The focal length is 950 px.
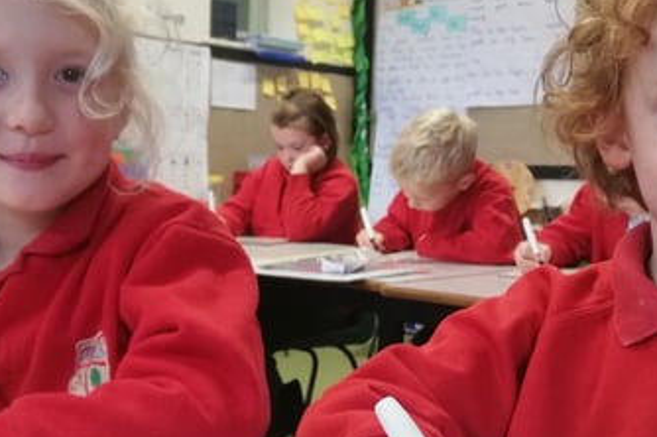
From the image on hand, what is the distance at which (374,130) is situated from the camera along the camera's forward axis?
5.09 m

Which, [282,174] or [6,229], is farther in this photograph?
[282,174]

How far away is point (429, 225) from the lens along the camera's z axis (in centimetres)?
318

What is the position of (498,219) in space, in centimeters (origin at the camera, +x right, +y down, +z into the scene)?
(54, 0, 303)

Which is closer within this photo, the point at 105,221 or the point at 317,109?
the point at 105,221

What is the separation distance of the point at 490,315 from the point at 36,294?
1.45 ft

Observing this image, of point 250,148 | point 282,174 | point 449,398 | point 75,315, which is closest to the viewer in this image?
point 449,398

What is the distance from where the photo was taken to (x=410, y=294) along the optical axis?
2.02 metres

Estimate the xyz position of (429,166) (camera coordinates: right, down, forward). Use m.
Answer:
(0.32, -0.17, 3.03)

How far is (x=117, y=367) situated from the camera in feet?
2.88

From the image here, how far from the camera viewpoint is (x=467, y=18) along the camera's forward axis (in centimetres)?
473

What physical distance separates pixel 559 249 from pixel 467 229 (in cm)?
30

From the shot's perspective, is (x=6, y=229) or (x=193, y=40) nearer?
(x=6, y=229)

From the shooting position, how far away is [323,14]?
16.4 feet

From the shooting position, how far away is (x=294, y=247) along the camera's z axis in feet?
10.5

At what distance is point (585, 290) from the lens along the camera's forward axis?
33.9 inches

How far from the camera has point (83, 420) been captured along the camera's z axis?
69 cm

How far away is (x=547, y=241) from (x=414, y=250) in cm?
48

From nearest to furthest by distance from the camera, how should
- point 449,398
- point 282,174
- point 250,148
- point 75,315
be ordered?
point 449,398 < point 75,315 < point 282,174 < point 250,148

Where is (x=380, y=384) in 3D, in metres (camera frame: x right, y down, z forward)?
(0.04, 0.13, 0.73)

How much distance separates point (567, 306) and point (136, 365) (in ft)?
1.24

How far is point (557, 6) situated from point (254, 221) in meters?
1.77

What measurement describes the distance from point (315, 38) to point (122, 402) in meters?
4.36
